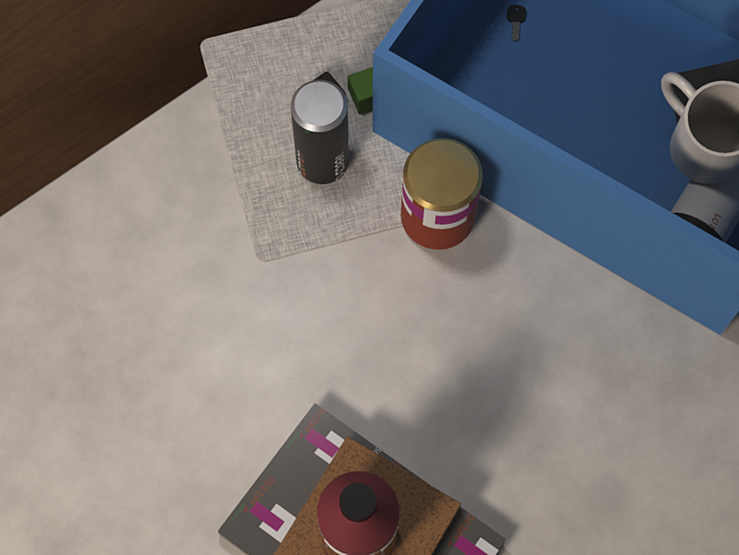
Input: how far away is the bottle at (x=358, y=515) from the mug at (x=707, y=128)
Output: 0.53 m
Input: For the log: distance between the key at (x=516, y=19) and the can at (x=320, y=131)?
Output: 0.30 m
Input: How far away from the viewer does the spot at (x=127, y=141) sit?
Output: 1.53 m
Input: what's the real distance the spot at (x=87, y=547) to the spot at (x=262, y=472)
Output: 0.18 m
